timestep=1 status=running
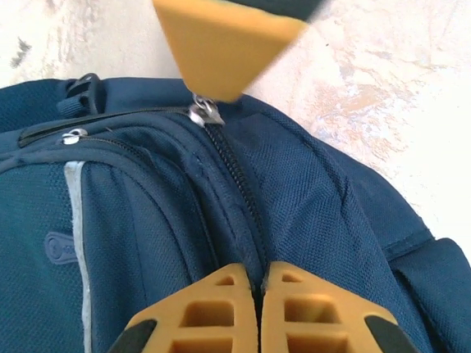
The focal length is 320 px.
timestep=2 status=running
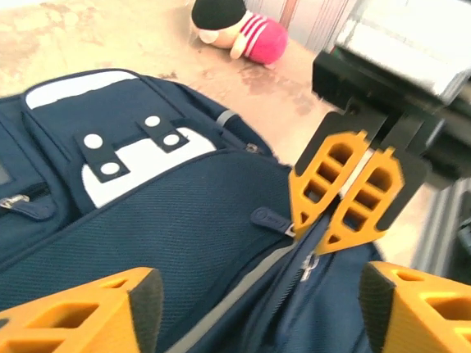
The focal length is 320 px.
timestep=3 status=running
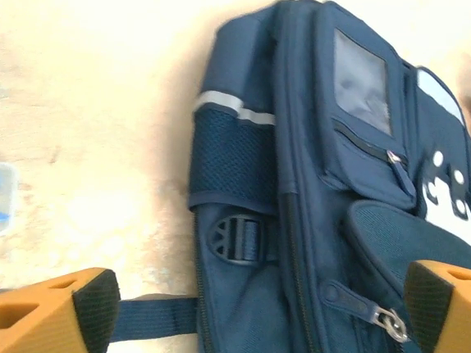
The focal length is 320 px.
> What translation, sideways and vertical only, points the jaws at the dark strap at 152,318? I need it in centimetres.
7.1 centimeters left, 11.9 centimeters down
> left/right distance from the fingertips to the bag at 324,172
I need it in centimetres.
4.5 centimeters right
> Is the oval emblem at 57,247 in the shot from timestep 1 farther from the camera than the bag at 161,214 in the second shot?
No
